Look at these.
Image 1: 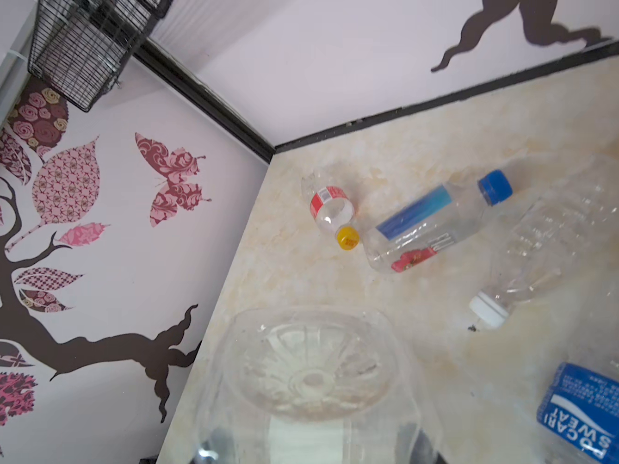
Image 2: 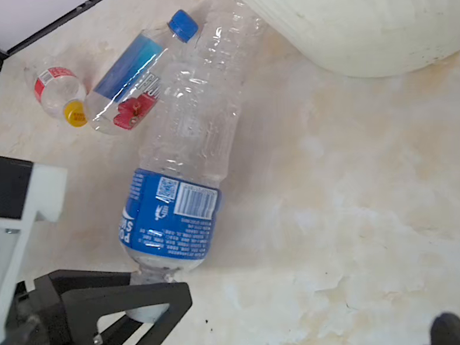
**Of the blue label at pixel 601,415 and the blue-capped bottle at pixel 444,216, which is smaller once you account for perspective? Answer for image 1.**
The blue label.

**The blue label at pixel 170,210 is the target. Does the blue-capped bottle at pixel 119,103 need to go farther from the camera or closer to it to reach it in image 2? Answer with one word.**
Closer.

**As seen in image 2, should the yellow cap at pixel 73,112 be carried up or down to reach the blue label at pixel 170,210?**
Down.

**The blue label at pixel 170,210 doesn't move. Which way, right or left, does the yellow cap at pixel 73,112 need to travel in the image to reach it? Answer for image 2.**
Right.

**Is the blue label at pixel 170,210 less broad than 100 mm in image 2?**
Yes.

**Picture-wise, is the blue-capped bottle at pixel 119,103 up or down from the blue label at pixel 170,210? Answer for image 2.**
Up.

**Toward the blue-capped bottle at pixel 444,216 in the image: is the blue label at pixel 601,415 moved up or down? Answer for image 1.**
Up.

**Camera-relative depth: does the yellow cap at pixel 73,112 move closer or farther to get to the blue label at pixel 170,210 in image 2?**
Closer.

